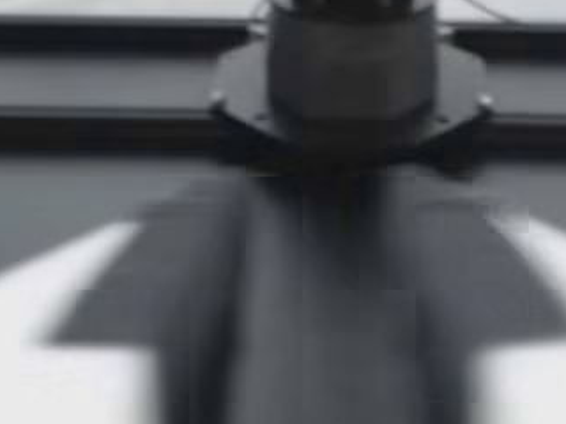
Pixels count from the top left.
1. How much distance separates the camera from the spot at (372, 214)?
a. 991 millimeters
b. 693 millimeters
b. 693 millimeters
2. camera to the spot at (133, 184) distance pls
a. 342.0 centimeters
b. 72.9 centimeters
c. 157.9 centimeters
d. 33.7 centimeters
b. 72.9 centimeters
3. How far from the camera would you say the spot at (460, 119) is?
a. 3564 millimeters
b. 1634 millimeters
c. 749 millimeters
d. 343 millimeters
c. 749 millimeters
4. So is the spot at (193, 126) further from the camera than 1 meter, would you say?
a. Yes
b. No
b. No
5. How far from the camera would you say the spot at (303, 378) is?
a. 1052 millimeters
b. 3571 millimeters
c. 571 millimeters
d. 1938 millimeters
c. 571 millimeters
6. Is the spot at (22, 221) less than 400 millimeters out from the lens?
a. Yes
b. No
b. No
